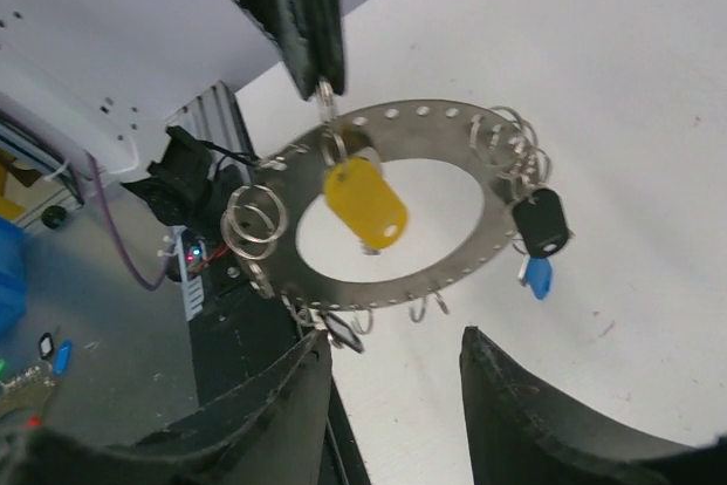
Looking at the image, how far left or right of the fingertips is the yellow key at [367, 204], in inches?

left: 0.4 in

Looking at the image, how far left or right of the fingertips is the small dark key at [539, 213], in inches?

right: 2.4 in

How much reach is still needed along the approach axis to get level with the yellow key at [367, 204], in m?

approx. 0.060 m

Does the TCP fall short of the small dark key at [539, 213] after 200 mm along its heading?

no

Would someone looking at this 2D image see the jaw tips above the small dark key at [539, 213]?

no

